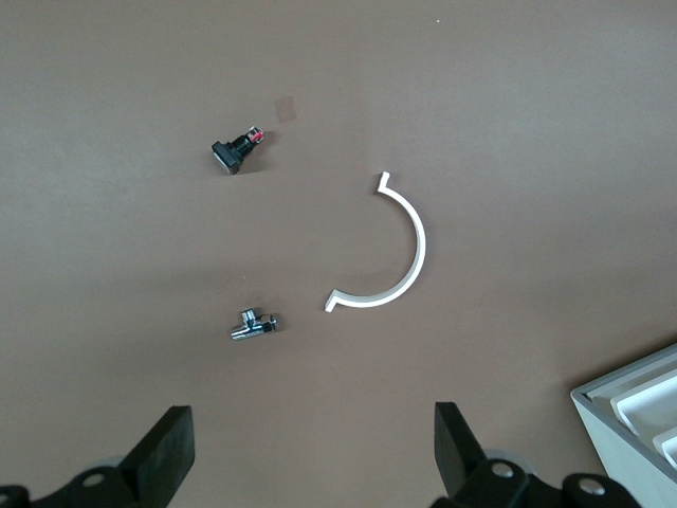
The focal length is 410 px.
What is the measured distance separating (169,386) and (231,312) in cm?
14.3

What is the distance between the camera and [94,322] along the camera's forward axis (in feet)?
1.837

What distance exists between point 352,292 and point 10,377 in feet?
1.632

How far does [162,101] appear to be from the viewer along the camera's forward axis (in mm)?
512

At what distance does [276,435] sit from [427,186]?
0.408 metres

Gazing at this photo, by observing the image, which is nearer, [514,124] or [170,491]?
[170,491]

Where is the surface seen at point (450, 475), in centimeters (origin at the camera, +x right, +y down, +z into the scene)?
(3.5, 7.0, 13.1)

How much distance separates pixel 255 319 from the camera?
54.6 cm

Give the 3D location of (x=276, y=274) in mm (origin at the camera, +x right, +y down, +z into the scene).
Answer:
(-87, 21, 548)

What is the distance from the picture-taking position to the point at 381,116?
20.29 inches

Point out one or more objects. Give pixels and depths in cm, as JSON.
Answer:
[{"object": "cabinet", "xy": [634, 407], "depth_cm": 48.1}]

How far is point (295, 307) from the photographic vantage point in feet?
1.824

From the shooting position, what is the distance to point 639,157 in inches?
20.54

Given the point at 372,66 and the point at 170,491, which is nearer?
the point at 170,491

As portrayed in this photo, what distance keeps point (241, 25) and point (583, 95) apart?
1.423 feet

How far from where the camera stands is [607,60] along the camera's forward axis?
0.504 meters

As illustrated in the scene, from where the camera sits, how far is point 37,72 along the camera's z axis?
1.662 ft

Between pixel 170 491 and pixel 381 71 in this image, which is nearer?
pixel 170 491
